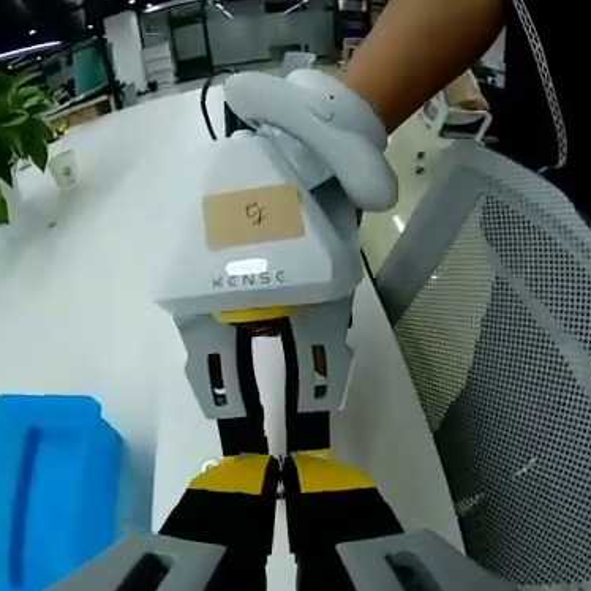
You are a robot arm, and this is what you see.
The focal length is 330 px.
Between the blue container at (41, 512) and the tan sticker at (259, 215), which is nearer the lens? The tan sticker.
